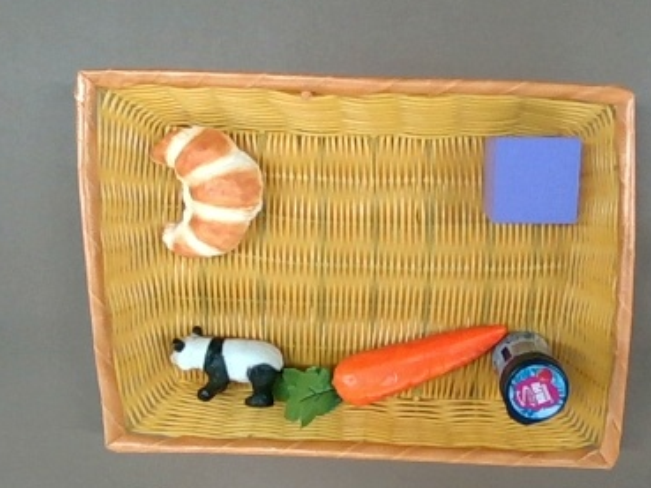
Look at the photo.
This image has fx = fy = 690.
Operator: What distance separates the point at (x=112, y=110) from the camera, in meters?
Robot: Approximately 0.529 m
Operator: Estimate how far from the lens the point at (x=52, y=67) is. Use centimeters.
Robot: Approximately 57.8 cm
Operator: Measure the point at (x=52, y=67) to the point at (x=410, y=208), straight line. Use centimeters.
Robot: Approximately 30.5 cm
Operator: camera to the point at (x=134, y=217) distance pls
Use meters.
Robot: Approximately 0.557 m
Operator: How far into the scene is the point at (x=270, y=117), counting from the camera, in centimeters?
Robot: Approximately 53.2 cm
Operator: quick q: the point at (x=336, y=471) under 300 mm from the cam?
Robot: No
